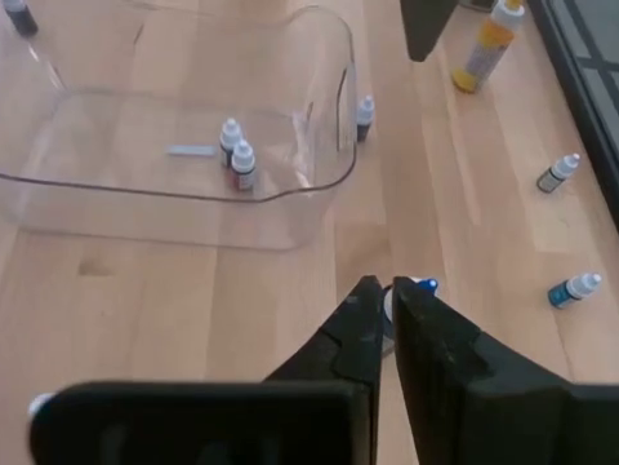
Which horizontal and vertical shift centers the end effector on the yellow-tipped bottle @ <495, 36> (millimeters)? A rough figure will do. Just the number. Count right and down as positive.
[+142, -92]

Project the fingertip-to-yellow-tipped bottle @ <495, 36> vector onto the approach axis: how long is it (millimeters)? A rough figure will do. Just the number.
351

